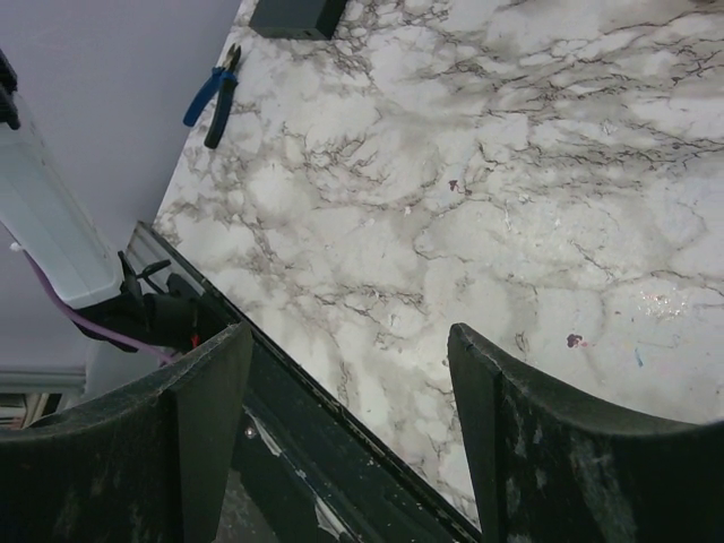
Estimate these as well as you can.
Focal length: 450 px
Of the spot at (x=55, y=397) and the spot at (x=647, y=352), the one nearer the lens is the spot at (x=647, y=352).
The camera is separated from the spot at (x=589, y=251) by 280 mm.
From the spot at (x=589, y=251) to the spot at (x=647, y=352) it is 69 mm.
